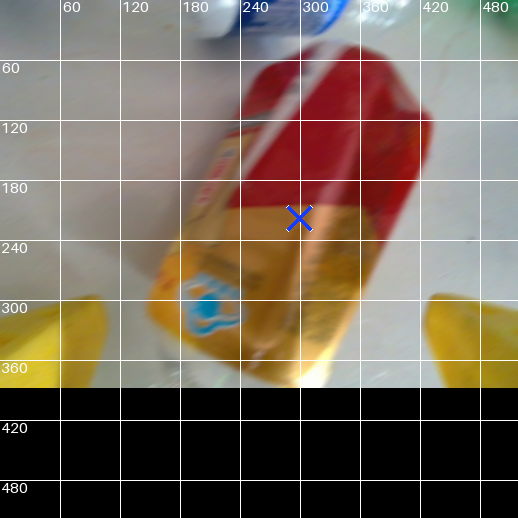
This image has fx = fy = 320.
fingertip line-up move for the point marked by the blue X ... 0.8 centimetres right, 3.3 centimetres up
